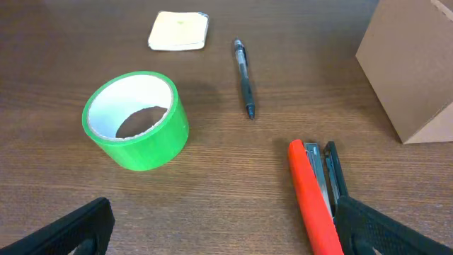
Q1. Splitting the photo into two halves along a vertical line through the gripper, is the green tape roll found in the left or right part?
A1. left

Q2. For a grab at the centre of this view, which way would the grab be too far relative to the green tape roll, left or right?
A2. right

